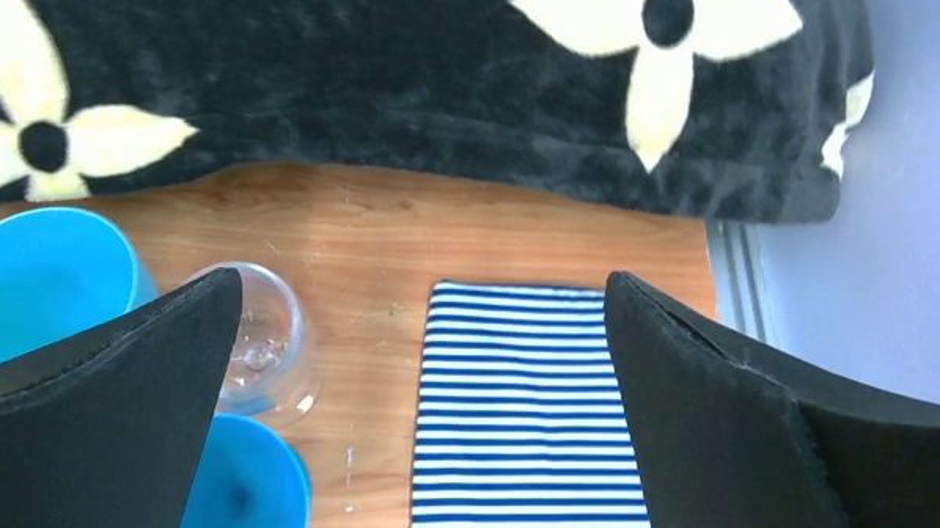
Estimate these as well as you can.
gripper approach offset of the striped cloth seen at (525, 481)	4.5 centimetres
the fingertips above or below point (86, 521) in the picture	above
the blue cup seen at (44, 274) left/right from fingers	left 20.0 centimetres
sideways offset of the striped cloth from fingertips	right 6.1 centimetres
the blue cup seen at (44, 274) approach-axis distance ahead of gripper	9.3 centimetres
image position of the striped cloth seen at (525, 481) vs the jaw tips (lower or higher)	lower
